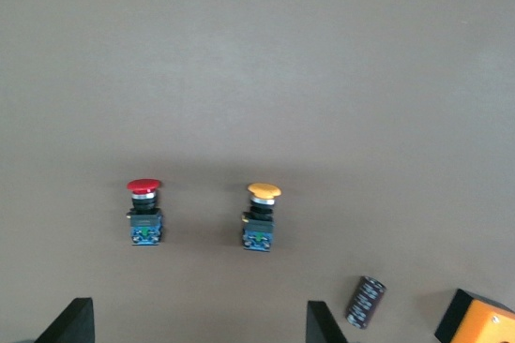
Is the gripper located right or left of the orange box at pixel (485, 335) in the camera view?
Left.

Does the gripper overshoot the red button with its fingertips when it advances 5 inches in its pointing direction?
No.

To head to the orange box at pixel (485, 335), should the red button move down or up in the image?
Down.

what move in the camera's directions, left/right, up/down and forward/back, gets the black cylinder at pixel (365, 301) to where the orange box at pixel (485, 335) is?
Right: 5.1 inches / down: 1.2 inches / back: 1.4 inches.

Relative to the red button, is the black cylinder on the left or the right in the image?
Right.

